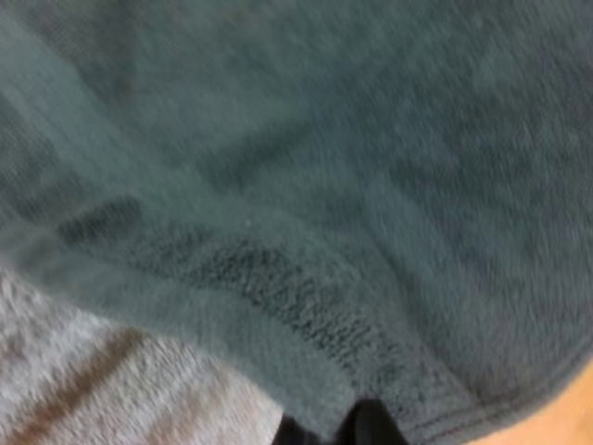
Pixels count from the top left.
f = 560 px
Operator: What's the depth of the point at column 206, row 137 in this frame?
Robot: 5.4 inches or so.
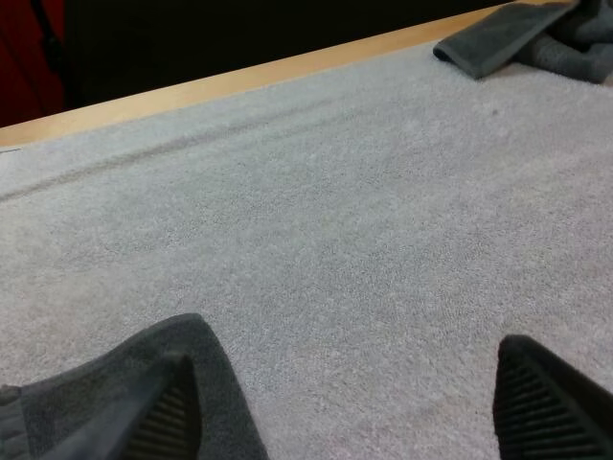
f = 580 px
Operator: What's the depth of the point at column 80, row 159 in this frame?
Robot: 22.6 inches or so.
